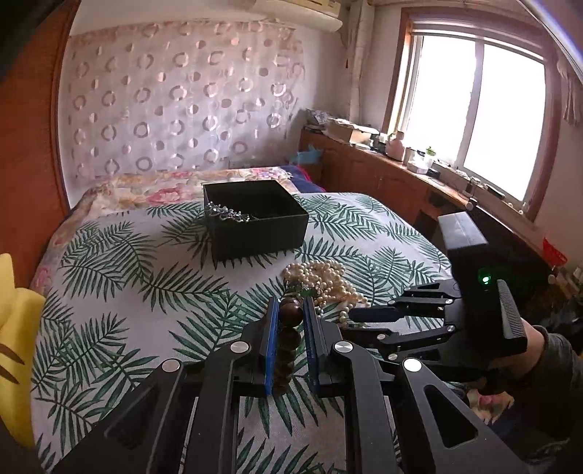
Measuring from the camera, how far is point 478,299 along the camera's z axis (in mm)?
101

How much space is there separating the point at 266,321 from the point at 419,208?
143.3 cm

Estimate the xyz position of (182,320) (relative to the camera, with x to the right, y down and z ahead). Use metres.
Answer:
(-0.111, 0.074, 0.201)

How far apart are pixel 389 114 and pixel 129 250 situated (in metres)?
2.162

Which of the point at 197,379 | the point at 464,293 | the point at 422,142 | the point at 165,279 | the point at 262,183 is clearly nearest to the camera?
the point at 197,379

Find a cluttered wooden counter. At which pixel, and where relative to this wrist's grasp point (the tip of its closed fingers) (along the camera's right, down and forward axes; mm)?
[383, 164], offset (648, -624, 1281)

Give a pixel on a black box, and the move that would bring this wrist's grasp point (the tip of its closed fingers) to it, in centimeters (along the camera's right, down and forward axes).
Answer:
(257,222), offset (-4.1, -6.5, 13.8)

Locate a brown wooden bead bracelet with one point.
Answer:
(290, 317)

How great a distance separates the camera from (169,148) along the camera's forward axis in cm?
164.7

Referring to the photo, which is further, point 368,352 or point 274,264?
point 274,264

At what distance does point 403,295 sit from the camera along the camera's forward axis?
0.219 metres

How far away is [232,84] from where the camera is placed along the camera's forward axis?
1554 mm

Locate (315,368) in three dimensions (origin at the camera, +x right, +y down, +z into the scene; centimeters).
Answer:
(0.9, 4.3, 7.2)

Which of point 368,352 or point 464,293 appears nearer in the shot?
point 368,352

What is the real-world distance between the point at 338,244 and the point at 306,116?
2195mm

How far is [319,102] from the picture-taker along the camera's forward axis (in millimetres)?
2007

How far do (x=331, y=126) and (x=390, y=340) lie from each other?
6.708 feet

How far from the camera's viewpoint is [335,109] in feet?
6.655

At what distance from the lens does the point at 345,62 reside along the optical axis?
1767mm

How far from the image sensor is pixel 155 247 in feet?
0.917
